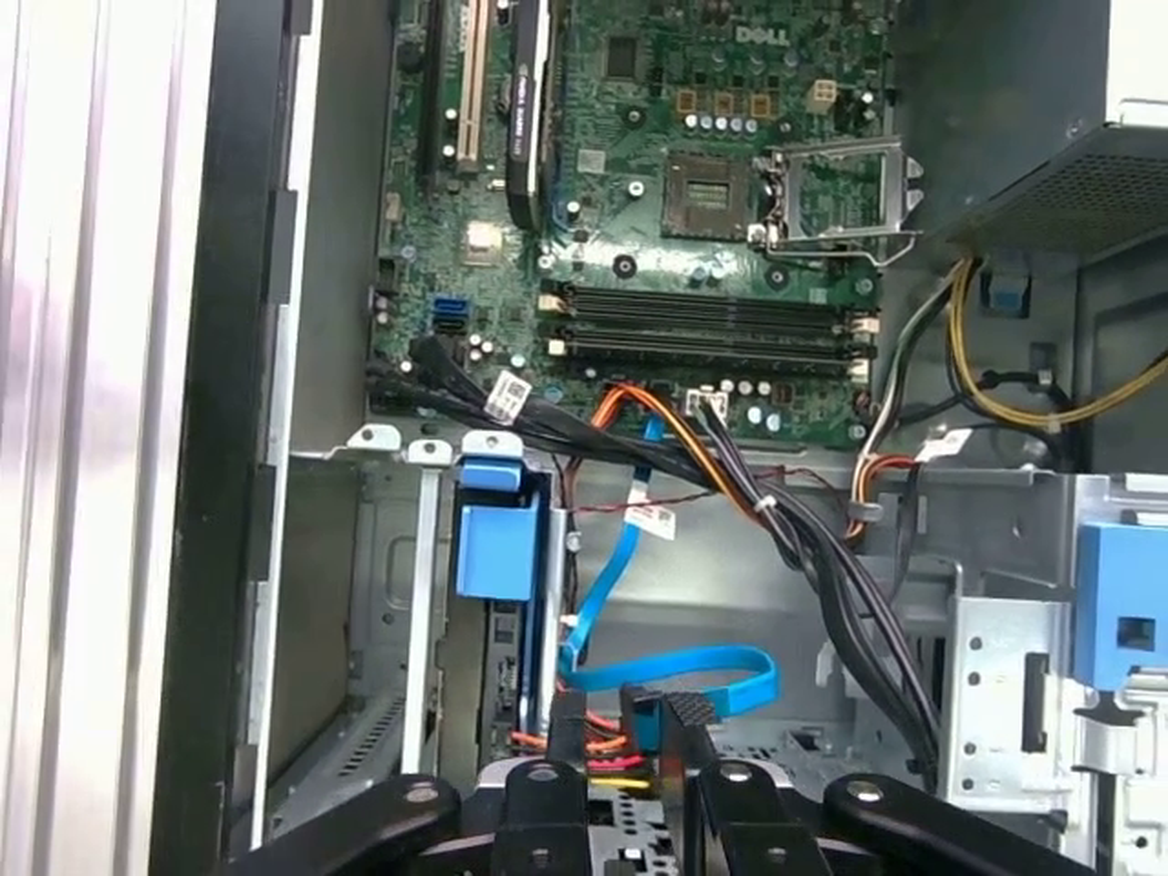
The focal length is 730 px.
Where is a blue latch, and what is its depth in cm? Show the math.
Pixel: (1121, 597)
Edge pixels: (1120, 524), (1120, 687)
Size in pixels = 687 - 524 = 163 px
Real size ≈ 4.5 cm
Depth = focal length × real size / size in pixels = 730 × 4.5 / 163 = 20.2 cm
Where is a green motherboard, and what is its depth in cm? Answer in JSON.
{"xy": [577, 196], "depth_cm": 35.4}
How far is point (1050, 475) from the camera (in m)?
0.217
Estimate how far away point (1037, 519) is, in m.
0.225
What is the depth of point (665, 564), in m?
0.369
